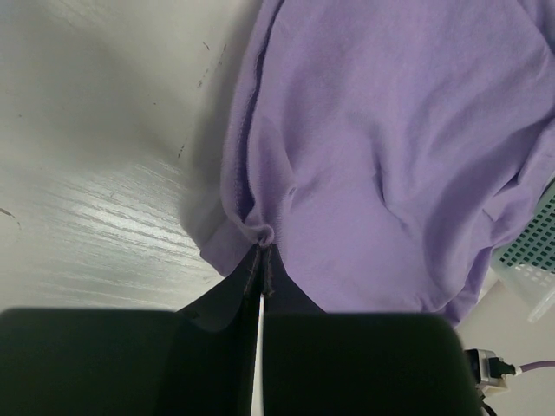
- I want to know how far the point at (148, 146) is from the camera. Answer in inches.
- 5.4 inches.
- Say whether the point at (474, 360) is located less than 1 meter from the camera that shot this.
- Yes.
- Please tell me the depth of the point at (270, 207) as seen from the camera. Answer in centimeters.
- 17.3 centimeters.
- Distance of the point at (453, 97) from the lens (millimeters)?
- 200 millimeters.
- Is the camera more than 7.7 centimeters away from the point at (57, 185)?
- Yes.
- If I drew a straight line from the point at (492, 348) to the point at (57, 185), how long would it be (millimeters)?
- 931 millimeters.
